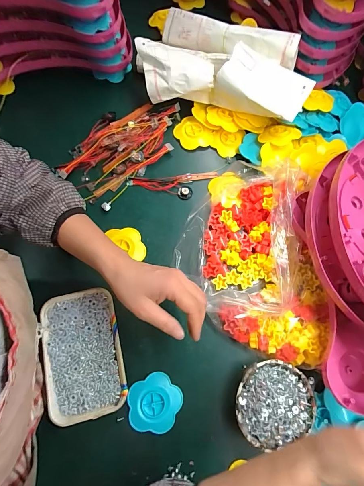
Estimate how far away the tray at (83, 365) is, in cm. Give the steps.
Edges: (70, 293), (91, 420)
True span: about 19.3 cm
Span in the image = sqrt((91 - 70)^2 + (420 - 293)^2) = 129 px
Focal length: about 280 px
Distance = focal length * true span / span in the image = 280 * 19.3 / 129 = 41.9 cm
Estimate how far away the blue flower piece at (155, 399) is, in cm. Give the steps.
Edges: (155, 371), (155, 434)
True span: about 9.3 cm
Span in the image = 434 - 371 = 63 px
Distance = focal length * true span / span in the image = 280 * 9.3 / 63 = 41.3 cm
